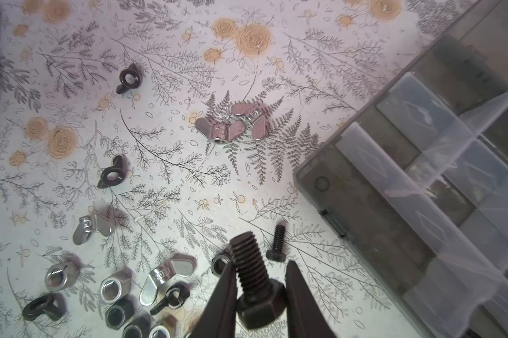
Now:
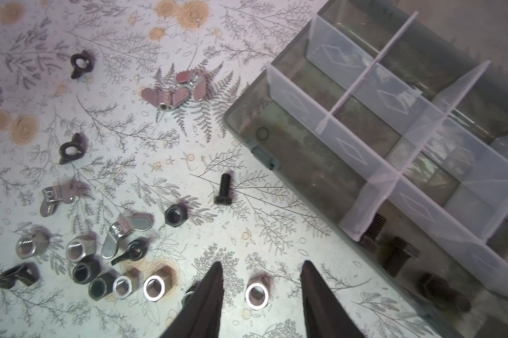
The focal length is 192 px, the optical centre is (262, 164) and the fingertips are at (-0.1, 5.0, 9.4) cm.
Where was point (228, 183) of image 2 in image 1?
[283, 237]
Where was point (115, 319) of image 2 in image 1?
out of view
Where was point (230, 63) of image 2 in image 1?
[291, 100]
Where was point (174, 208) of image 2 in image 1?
[222, 256]
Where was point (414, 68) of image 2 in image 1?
[492, 132]
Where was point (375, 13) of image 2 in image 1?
[465, 73]
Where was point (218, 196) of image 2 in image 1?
[272, 251]
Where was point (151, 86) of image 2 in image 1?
[203, 113]
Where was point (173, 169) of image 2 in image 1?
[221, 210]
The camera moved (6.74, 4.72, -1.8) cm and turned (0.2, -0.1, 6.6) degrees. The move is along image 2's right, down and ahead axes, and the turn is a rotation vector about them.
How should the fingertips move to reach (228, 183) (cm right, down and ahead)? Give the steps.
Match in image 1: (283, 237)
Lens distortion: small
With the camera's turn undone = (283, 237) rotated by (-0.2, 0.1, -6.6) degrees = (292, 235)
Parallax in x = 292 - 228 = 64 px
Pixels from centre = 292 - 262 = 30 px
Depth = (focal length * move right - pixels from centre * move ahead) / parallax = (192 * 6.74 - 30 * (-1.8)) / 64 = (1294.08 - (-54)) / 64 = 1348.08 / 64 = 21.1 cm
Right of the camera = (x - centre x) * depth / focal length = (228 - 262) * 21.1 / 192 = -3.7 cm
Down from the camera = (y - centre y) * depth / focal length = (183 - 164) * 21.1 / 192 = 2.1 cm
Offset = (right, down, depth) - fingertips = (-3.7, 2.1, 21.1) - (-0.1, 5.0, 9.4) = (-3.6, -2.9, 11.7) cm
If I closed now, would that point be between the fingertips? no
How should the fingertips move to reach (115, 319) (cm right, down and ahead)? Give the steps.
Match in image 1: out of view, so can't triangulate
Estimated depth ≈ 20.6 cm
Right of the camera ≈ -15.8 cm
Down from the camera ≈ 15.6 cm
Offset = (right, down, depth) - fingertips = (-15.8, 15.6, 20.6) - (-0.1, 5.0, 9.4) = (-15.7, 10.6, 11.2) cm
If I closed now, would that point be between the fingertips? no
